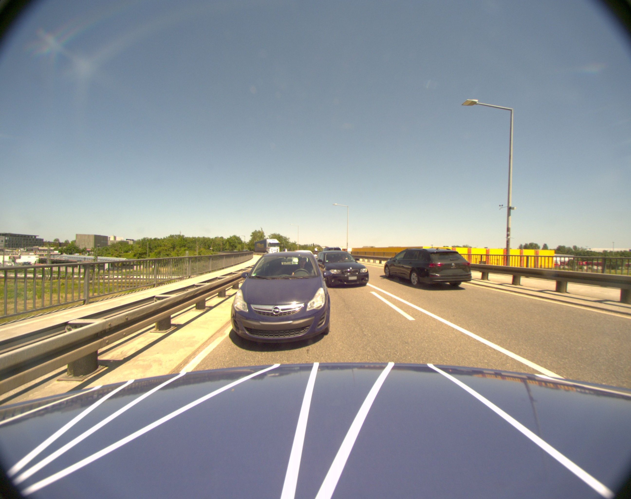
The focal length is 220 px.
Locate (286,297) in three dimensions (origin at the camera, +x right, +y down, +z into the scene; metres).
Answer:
(-0.50, 0.74, 3.61)

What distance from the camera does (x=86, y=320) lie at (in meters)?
4.66

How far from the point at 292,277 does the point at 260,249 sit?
191 ft

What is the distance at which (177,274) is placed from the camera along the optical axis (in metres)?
8.99

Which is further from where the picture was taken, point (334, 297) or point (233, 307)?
point (334, 297)

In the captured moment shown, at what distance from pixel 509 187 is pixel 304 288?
1300 centimetres

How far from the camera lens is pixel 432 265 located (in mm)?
7417

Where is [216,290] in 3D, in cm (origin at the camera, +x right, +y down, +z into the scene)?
(-239, 92, 525)

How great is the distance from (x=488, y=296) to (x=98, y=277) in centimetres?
1116

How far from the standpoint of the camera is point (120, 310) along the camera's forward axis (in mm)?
5424

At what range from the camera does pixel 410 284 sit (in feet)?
31.9

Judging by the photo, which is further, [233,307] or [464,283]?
[464,283]

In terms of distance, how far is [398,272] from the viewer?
9601mm

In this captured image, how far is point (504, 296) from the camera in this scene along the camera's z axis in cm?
706

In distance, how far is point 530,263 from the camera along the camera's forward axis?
9.95 meters

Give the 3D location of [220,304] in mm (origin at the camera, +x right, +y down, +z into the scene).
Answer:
(-2710, 1478, 6236)

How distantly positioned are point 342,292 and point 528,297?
18.4ft

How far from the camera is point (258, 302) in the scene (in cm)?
346

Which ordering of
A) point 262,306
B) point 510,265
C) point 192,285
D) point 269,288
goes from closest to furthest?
point 262,306
point 269,288
point 192,285
point 510,265

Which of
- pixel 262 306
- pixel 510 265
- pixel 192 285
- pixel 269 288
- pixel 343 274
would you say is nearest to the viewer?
pixel 262 306

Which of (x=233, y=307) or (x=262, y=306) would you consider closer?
(x=262, y=306)

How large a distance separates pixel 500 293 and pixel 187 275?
39.7ft

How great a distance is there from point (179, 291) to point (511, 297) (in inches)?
436
